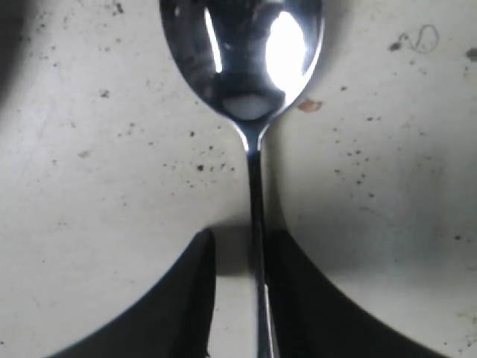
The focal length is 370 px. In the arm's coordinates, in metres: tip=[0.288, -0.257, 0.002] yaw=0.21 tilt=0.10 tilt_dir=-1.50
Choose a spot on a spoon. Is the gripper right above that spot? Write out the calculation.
Spoon: at (246, 54)
Spot straight below the gripper: (242, 251)
Offset right in the image ≈ 0.001 m
Offset up in the image ≈ 0.065 m
Image right, in the arm's axes = (cos(yaw), sin(yaw)) = (cos(0.21), sin(0.21)) = (0.978, 0.208)
Image up, in the arm's axes = (-sin(yaw), cos(yaw)) = (-0.208, 0.978)
Move = offset right × image right + offset up × image up = 0.001 × (0.978, 0.208) + 0.065 × (-0.208, 0.978) = (-0.013, 0.064) m
Goal = tip + move = (0.288, -0.257) + (-0.013, 0.064) = (0.275, -0.193) m
Length of the move = √((-0.013)² + 0.064²) = 0.065 m
Lined up (within 0.02 m)? 0.065 ≥ 0.02, so no
